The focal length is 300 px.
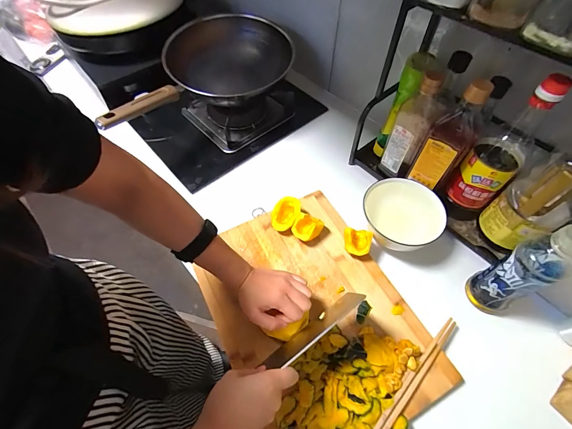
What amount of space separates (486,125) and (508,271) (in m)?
0.307

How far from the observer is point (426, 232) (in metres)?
0.661

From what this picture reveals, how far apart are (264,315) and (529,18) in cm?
51.6

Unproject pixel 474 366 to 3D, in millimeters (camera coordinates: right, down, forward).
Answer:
(370, 299, 582)

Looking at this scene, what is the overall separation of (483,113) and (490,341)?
17.34 inches

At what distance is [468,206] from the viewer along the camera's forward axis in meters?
0.574

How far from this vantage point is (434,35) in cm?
52.7

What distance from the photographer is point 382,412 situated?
0.421 metres

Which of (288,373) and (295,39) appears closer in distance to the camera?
(288,373)

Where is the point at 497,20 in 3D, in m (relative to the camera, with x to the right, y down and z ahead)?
(0.280, -0.257, 0.394)

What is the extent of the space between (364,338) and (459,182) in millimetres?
343

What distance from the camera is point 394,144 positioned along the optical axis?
23.60 inches

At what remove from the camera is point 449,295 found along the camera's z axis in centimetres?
61.5

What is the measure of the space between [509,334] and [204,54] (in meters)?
0.925

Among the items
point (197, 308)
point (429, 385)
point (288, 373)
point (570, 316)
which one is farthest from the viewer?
point (197, 308)

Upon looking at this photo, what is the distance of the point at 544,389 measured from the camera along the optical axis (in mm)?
508

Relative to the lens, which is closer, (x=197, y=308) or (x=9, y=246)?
(x=9, y=246)

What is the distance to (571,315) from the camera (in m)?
0.500

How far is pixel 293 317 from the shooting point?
1.383 feet

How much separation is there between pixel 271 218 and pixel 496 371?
0.512 m

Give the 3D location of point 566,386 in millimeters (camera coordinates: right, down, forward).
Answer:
(421, 258, 446)

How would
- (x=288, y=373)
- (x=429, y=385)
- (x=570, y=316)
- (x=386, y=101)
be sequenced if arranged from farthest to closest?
(x=386, y=101)
(x=570, y=316)
(x=429, y=385)
(x=288, y=373)

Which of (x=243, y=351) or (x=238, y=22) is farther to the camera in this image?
(x=238, y=22)
